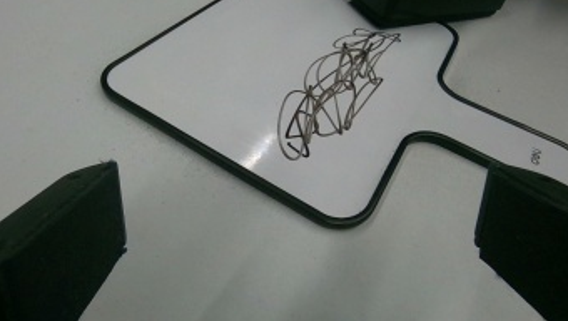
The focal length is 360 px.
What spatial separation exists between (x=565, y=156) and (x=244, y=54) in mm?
189

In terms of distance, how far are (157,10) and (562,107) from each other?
0.902 feet

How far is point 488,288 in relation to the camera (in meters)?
0.153

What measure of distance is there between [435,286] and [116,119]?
0.550 feet

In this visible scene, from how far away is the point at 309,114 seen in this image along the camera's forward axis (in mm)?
197

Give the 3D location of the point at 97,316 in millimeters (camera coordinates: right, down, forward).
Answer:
(-66, 56, 127)

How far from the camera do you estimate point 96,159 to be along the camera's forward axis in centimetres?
16.6

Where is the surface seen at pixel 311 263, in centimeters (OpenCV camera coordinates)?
(1.1, 4.2, 15.0)

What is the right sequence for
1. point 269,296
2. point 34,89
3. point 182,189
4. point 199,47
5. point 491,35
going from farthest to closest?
point 491,35 → point 199,47 → point 34,89 → point 182,189 → point 269,296

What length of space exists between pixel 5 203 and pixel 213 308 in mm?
100

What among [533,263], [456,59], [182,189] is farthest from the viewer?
[456,59]

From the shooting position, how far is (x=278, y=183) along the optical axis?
0.168 metres

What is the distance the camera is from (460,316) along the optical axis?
145 mm

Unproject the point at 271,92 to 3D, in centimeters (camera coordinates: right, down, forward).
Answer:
(-0.7, -3.8, 20.4)

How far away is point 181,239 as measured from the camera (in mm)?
148

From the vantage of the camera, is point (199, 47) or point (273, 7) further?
point (273, 7)

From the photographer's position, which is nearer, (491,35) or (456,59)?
(456,59)

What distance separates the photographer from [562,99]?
0.241 metres

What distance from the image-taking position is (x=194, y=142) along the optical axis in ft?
0.574

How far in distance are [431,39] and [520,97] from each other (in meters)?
0.069

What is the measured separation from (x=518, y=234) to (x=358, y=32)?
0.677 ft

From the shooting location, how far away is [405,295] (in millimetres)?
147

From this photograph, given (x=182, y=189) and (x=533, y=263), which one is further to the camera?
(x=182, y=189)
